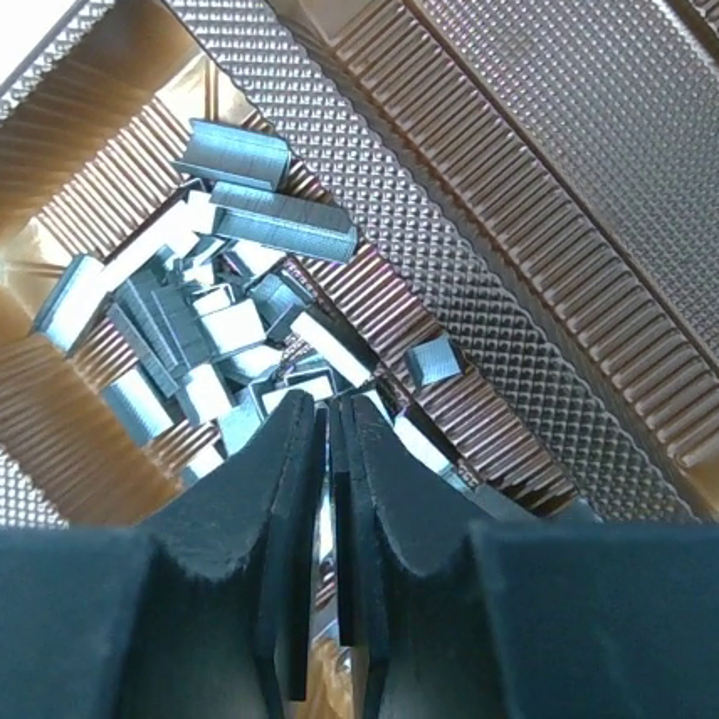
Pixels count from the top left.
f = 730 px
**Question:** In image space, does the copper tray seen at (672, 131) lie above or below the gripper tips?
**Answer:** above

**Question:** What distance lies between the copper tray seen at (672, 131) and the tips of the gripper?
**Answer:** 4.3 in

